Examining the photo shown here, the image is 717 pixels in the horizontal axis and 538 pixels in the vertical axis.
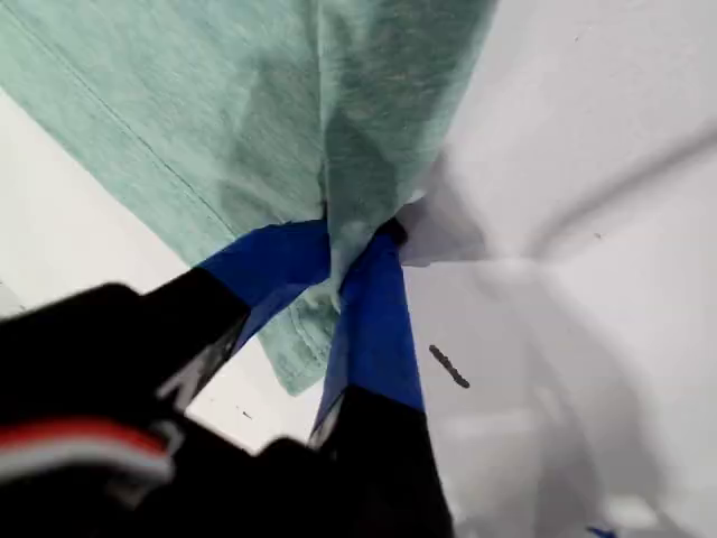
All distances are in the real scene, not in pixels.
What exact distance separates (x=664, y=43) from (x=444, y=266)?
60 mm

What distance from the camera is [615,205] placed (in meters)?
0.108

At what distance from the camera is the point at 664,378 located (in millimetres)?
126

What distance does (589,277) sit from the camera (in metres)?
0.118

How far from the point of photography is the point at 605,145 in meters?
0.103

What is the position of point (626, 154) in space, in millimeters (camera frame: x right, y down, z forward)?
(50, -21, 102)

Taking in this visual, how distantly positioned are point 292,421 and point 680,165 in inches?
5.39

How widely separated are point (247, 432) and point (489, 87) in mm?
149

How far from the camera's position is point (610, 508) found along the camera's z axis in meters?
0.155

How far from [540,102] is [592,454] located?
3.75 inches

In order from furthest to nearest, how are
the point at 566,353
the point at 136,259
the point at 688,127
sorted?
1. the point at 136,259
2. the point at 566,353
3. the point at 688,127

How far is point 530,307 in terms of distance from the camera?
5.01 inches

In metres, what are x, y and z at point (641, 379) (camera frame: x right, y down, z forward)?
(0.066, 0.025, 0.129)

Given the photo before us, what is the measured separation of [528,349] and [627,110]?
0.060 meters

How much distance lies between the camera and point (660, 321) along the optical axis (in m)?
0.119

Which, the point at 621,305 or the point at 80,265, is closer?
the point at 621,305

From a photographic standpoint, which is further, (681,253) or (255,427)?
(255,427)

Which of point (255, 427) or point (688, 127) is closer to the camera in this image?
point (688, 127)

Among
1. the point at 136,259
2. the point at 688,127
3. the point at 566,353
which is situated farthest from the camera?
the point at 136,259

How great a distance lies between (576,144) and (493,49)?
24mm

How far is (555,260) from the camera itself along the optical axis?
0.119 metres

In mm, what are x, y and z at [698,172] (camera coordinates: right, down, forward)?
(62, -18, 100)

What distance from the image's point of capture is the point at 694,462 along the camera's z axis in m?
0.137
